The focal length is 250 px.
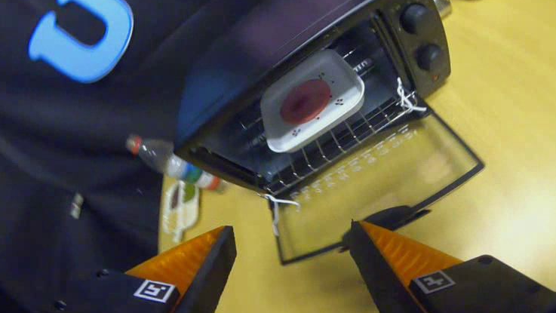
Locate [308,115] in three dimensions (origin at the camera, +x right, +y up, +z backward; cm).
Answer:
(3.8, 5.9, -30.7)

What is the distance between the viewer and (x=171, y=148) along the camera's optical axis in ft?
1.30

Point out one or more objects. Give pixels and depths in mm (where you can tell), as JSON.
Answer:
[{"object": "wire rack", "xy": [329, 144]}, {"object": "pale yellow wooden bench", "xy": [540, 148]}, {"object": "toaster oven", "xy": [314, 65]}, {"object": "plastic bottle", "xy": [174, 164], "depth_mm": 394}, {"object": "black cloth wall", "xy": [27, 148]}, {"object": "white square plate", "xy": [314, 101], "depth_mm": 311}]

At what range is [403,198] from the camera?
26.4 cm

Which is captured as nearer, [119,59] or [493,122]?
[493,122]

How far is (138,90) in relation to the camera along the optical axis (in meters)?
0.57

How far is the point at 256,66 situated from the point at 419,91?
19.9cm

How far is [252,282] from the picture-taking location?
0.34 m

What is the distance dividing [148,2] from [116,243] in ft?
2.23

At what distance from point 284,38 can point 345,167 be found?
21.4cm

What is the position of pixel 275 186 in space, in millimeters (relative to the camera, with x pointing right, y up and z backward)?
(-3, -49, -349)

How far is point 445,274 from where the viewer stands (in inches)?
2.68

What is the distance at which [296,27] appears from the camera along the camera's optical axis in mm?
200

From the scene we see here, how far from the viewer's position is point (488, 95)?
22.9 centimetres

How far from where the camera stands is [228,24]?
1.623 feet

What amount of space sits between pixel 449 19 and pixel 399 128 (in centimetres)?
28.3

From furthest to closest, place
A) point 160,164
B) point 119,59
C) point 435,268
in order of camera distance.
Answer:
point 119,59 → point 160,164 → point 435,268

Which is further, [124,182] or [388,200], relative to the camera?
[124,182]
